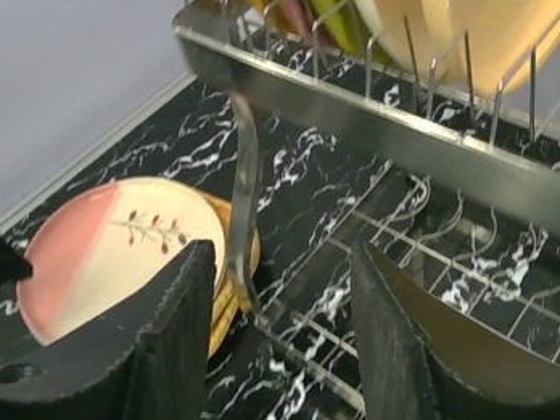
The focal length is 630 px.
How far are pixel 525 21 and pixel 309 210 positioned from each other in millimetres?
419

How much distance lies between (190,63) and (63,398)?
0.302 metres

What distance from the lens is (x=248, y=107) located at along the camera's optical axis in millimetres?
421

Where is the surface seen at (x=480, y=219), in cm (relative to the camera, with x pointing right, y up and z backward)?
(21.0, -1.0, -66.0)

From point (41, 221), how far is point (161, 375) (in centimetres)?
75.3

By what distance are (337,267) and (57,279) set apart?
287 millimetres

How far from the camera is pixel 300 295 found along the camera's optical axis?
25.47 inches

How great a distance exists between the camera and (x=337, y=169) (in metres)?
0.745

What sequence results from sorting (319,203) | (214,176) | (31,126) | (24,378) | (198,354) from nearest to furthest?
1. (24,378)
2. (198,354)
3. (319,203)
4. (214,176)
5. (31,126)

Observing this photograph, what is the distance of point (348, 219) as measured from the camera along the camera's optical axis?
695 mm

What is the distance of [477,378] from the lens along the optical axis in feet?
0.234

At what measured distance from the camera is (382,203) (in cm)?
70.0

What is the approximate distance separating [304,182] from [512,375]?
67.2cm

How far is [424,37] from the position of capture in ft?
0.912

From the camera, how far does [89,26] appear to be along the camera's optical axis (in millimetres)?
843

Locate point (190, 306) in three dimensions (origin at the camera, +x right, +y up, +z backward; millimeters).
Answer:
(-15, -17, -111)

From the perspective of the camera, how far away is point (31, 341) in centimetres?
67.7

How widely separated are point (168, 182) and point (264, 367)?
9.05 inches

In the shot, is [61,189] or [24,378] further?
[61,189]

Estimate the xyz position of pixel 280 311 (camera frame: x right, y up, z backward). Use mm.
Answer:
(1, -101, -641)

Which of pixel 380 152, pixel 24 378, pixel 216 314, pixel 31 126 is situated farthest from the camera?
pixel 31 126

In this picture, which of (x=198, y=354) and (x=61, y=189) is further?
(x=61, y=189)

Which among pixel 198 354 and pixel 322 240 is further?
pixel 322 240
